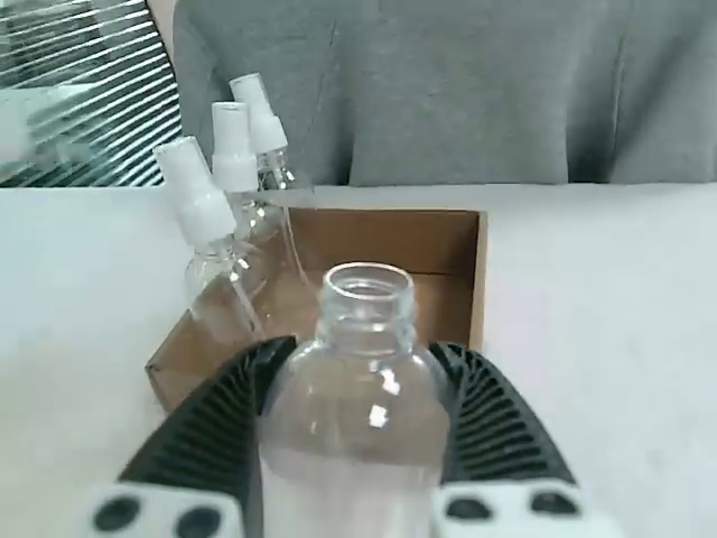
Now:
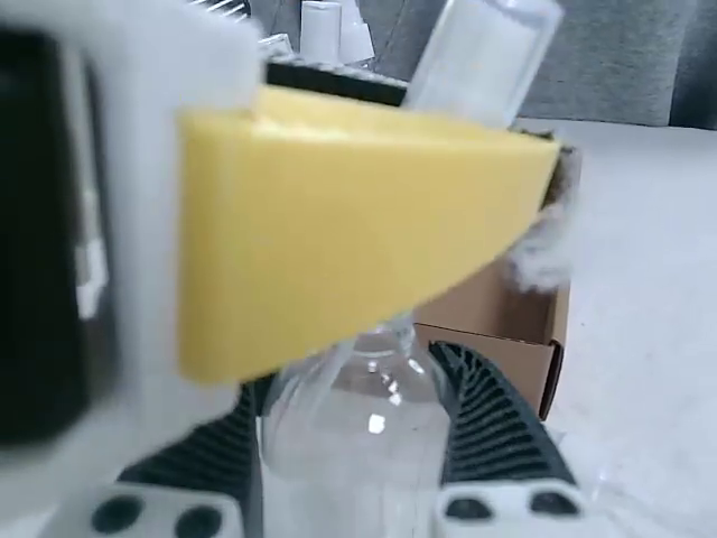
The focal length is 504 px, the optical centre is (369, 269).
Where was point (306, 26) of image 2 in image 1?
[217, 126]
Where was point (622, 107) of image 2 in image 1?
[524, 170]
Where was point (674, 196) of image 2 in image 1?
[575, 247]
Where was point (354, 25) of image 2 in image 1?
[265, 120]
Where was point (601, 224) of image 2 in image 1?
[512, 278]
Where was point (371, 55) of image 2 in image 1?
[284, 143]
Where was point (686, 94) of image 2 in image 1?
[578, 156]
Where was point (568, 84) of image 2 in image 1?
[475, 154]
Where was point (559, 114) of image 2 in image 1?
[471, 179]
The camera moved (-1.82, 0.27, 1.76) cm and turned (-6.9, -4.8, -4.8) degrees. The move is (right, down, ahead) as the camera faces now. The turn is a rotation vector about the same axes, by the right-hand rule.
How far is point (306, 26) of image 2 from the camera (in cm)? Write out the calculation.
Match in image 1: (217, 126)
Lens distortion: small
With the camera's turn undone = (217, 126) rotated by (6.9, 4.8, 4.8) degrees = (272, 51)
Shift in x = 272 - 306 = -34 px
Pixels from centre = 272 - 369 = -97 px
Depth = (focal length × move right - pixels from centre × move ahead) / shift = (504 × (-1.82) - (-97) × 1.76) / (-34) = (-917.28 - (-170.72)) / (-34) = -746.56 / (-34) = 22.0 cm
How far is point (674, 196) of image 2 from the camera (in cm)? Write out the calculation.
Match in image 1: (575, 247)
Lens distortion: small
With the camera's turn undone = (575, 247) rotated by (6.9, 4.8, 4.8) degrees = (633, 204)
Shift in x = 633 - 674 = -41 px
Pixels from centre = 633 - 369 = 264 px
Depth = (focal length × move right - pixels from centre × move ahead) / shift = (504 × (-1.82) - 264 × 1.76) / (-41) = (-917.28 - 464.64) / (-41) = -1381.92 / (-41) = 33.7 cm
